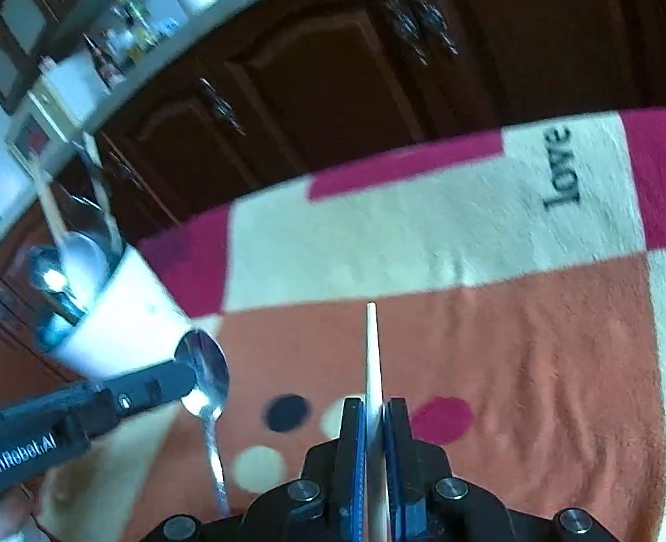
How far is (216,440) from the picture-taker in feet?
0.850

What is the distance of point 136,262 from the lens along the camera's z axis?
291 mm

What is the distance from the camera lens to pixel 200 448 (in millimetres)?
262

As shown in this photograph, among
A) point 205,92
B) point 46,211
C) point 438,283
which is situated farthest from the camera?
point 205,92

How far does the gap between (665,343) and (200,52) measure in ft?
2.668

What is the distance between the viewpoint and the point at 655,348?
0.487 feet

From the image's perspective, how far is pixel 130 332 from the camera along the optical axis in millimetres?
273

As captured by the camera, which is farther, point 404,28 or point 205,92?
point 205,92

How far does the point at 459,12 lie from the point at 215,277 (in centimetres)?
51.2

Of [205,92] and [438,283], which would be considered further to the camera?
[205,92]

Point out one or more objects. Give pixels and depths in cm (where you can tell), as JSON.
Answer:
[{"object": "pale wooden chopstick", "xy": [372, 361]}, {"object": "cup", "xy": [122, 317], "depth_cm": 26.5}]

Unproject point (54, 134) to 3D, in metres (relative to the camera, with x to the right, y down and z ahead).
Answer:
(-1.046, -0.535, 1.167)

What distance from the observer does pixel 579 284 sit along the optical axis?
196 mm

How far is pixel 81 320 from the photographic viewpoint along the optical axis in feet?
0.799

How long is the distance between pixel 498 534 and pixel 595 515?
4.34 inches

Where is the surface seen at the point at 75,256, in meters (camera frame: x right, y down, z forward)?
(-0.197, -0.016, 0.261)

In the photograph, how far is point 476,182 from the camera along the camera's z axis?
249mm

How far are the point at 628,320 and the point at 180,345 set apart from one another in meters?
0.232
